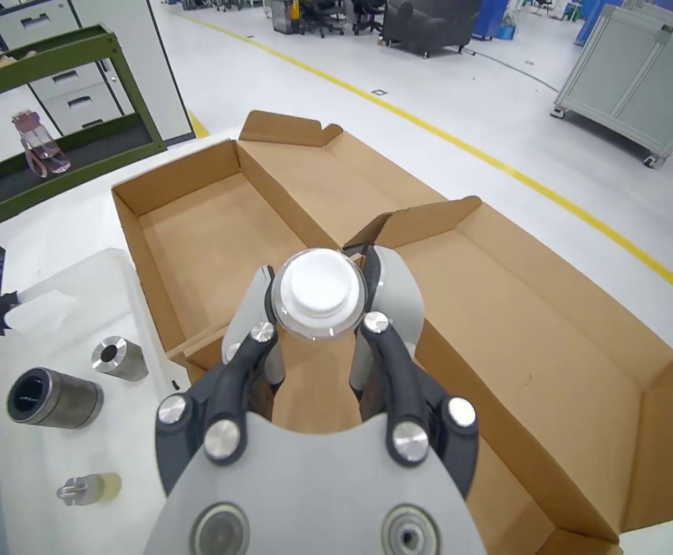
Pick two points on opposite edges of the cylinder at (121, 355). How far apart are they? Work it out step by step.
True size ≈ 4.0 cm
Edges: (116, 376), (126, 339)
Size in pixels = √((126 - 116)² + (376 - 339)²) = 38 px
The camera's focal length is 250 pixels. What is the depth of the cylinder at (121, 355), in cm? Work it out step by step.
Depth = focal length · true size / size in pixels = 250 · 4.0 / 38 = 26.3 cm
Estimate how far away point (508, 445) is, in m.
0.214
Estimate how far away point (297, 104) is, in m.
2.061
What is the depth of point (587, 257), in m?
1.139
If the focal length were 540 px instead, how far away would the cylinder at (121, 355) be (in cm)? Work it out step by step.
Depth = focal length · true size / size in pixels = 540 · 4.0 / 38 = 56.8 cm
